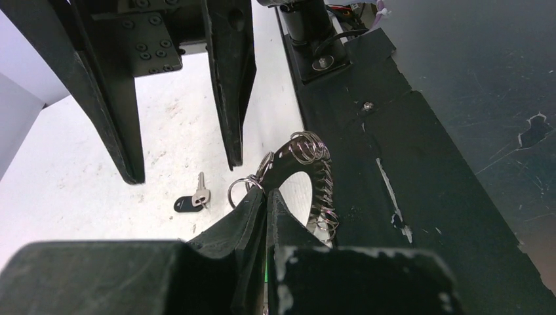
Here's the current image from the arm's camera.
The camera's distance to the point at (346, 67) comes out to 14.9 inches.
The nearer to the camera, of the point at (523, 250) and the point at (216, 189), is the point at (523, 250).
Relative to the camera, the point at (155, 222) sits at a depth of 14.6 inches.
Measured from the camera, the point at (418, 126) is 11.5 inches away.
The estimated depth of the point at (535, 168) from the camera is 9.0 inches.
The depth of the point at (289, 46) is 18.2 inches.
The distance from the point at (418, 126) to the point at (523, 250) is 5.4 inches.
